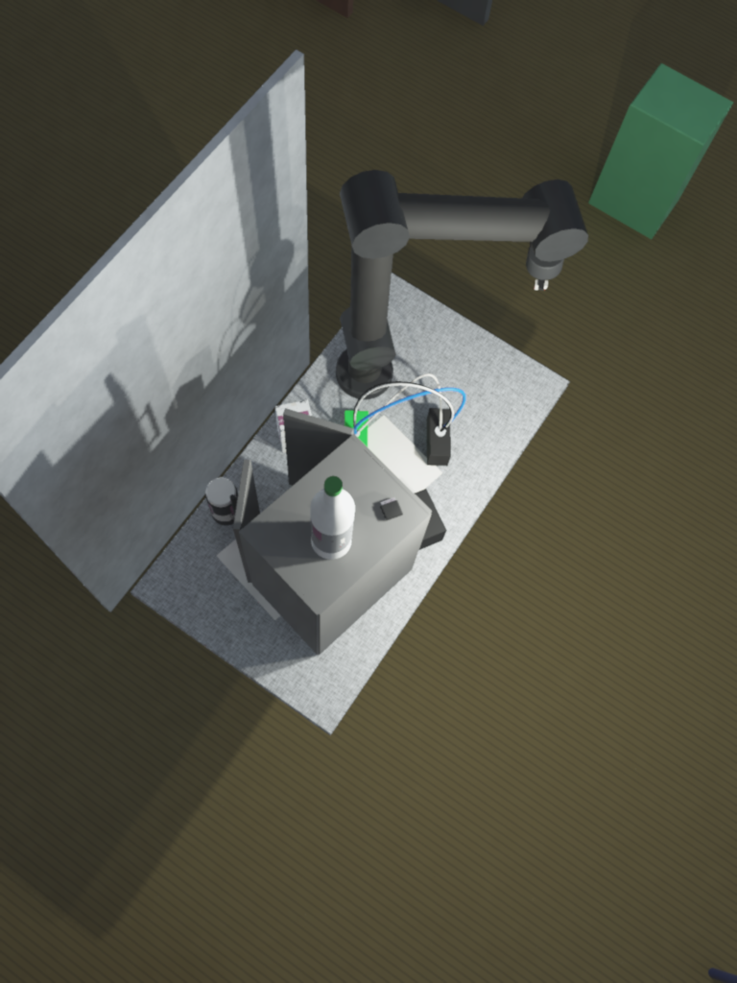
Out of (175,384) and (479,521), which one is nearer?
(175,384)

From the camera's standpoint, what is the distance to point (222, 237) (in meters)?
2.174

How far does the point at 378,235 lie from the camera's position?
1.737m

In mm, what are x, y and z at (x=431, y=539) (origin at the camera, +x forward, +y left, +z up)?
(2191, -144, -111)

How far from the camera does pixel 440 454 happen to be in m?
2.248

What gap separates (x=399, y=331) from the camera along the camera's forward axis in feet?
7.986

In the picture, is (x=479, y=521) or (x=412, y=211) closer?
(x=412, y=211)

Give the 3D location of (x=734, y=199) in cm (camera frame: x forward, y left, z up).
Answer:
(364.9, -139.8, 111.5)

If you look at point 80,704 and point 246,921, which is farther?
point 80,704

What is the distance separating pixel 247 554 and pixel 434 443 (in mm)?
572

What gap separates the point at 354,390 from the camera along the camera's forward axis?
91.84 inches

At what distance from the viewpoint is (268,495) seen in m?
2.266

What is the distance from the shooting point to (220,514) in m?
2.151

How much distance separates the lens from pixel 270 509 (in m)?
1.826

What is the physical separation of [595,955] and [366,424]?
1681mm

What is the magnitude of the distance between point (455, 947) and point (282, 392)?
1796 millimetres

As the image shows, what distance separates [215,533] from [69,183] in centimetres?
193.9
